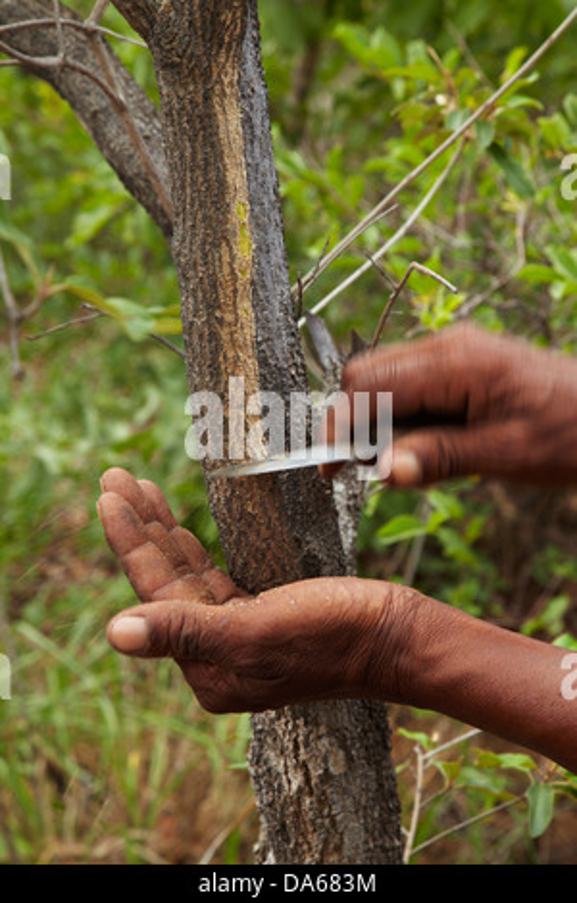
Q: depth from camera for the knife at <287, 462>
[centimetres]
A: around 76.6cm
